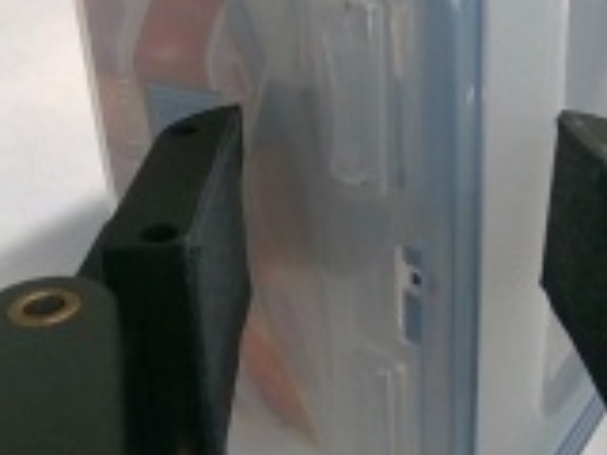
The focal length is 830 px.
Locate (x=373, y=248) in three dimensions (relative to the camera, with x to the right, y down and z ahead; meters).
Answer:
(0.010, 0.003, 0.111)

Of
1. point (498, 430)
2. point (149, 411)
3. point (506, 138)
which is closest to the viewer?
point (149, 411)

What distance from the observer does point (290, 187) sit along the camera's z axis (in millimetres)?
121

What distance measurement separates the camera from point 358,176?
0.108 meters

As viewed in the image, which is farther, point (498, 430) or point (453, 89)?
point (498, 430)

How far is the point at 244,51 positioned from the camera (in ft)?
0.388

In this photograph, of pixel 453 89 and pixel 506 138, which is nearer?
pixel 453 89

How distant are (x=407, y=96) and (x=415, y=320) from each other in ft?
0.103

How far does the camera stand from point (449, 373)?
11.3 cm

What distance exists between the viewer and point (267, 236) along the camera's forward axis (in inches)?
5.16

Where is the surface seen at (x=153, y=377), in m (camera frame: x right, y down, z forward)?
(-0.015, 0.015, 0.085)

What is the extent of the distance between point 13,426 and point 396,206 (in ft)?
0.185

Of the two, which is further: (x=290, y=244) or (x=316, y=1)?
(x=290, y=244)

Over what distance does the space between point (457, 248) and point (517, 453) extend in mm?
72

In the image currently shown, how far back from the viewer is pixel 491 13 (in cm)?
10.8

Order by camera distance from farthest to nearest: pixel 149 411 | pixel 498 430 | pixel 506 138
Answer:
pixel 498 430, pixel 506 138, pixel 149 411

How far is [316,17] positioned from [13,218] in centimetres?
10.3

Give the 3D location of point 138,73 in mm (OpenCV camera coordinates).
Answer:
(-28, -26, 142)

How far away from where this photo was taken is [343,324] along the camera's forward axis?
0.408 feet

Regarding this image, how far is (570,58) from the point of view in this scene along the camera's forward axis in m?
0.147

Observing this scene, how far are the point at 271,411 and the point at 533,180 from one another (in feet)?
0.212

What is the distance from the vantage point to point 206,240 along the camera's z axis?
8.7 centimetres
